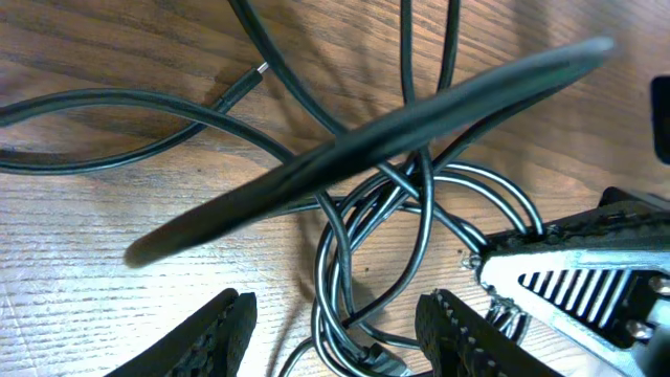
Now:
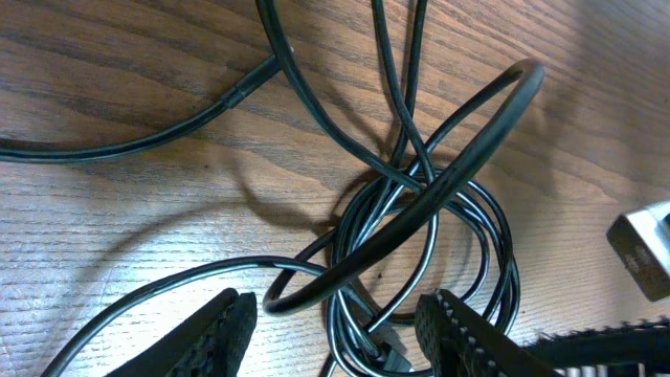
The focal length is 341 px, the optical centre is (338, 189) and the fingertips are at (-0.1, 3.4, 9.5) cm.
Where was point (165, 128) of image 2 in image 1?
[163, 137]
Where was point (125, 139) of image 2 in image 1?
[127, 149]
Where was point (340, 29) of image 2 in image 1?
[317, 42]
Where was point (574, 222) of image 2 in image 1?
[557, 215]
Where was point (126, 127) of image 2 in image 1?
[128, 137]
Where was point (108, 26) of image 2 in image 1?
[109, 49]
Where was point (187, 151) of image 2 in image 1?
[182, 157]
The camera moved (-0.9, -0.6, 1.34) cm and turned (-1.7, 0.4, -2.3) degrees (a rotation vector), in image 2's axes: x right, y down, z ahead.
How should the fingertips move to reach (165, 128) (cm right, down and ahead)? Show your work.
Match in image 1: (163, 137)
Lens distortion: small
With the camera's turn undone = (163, 137) rotated by (1.7, -0.4, 2.3) degrees = (161, 119)
Shift in y = 119 - 128 = -9 px, too small to triangulate
Depth by eye: about 12.0 cm
Right of the camera = (x - centre x) * depth / focal length = (165 - 338) * 12.0 / 341 = -6.1 cm
Down from the camera = (y - centre y) * depth / focal length = (128 - 189) * 12.0 / 341 = -2.1 cm
From the fingertips = (right, down, depth) - fingertips = (-6.1, -2.1, 12.0) - (-0.1, 3.4, 9.5) = (-6.0, -5.5, 2.5) cm
Between the fingers? no
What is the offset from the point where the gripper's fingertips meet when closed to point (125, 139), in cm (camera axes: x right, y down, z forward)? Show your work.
Match in image 1: (127, 149)
Lens distortion: small, but the shift is too small to rely on once the turn is undone
Depth by eye: about 11.5 cm
Right of the camera = (x - centre x) * depth / focal length = (125 - 338) * 11.5 / 341 = -7.2 cm
Down from the camera = (y - centre y) * depth / focal length = (139 - 189) * 11.5 / 341 = -1.7 cm
From the fingertips = (right, down, depth) - fingertips = (-7.2, -1.7, 11.5) - (-0.1, 3.4, 9.5) = (-7.1, -5.1, 2.0) cm
Between the fingers? no
